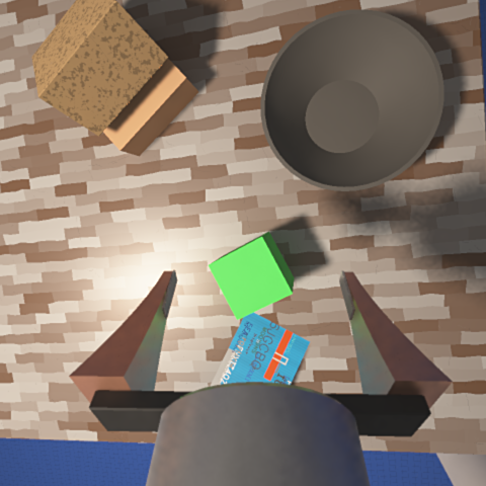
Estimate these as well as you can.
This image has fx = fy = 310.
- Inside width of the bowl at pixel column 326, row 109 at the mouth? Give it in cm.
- About 11.6 cm.
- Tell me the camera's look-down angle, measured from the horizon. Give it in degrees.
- About 77°.
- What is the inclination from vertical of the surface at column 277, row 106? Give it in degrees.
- About 39°.
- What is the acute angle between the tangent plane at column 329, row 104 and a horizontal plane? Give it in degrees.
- About 0°.
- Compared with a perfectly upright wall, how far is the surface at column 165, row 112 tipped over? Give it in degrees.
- About 0°.
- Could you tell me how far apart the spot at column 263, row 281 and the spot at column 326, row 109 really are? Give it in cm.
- About 14.6 cm.
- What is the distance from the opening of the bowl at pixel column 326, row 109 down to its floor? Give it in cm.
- About 3.5 cm.
